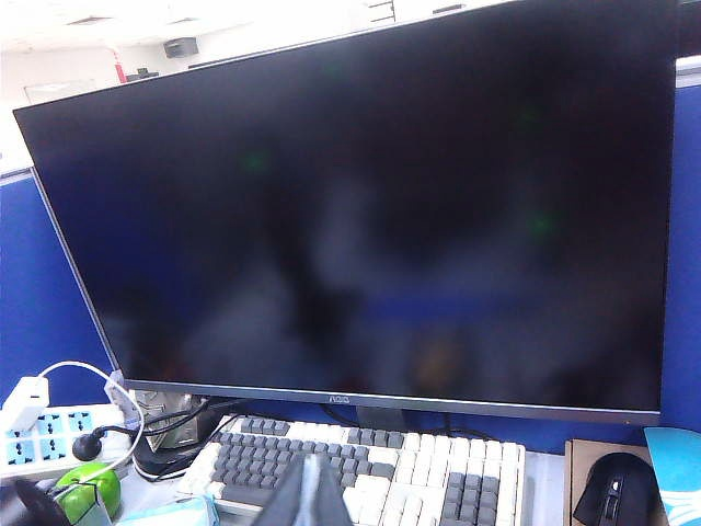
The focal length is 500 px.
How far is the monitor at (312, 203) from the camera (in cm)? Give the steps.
Real size ~ 59.0 cm
Endpoints: (48, 200), (667, 208)
Size in pixels = sqrt((667 - 48)**2 + (208 - 200)**2) = 619 px
Depth = focal length * real size / size in pixels = 500 * 59.0 / 619 = 47.7 cm
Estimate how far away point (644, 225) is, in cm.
38.4
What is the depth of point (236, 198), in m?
0.476
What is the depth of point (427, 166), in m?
0.409
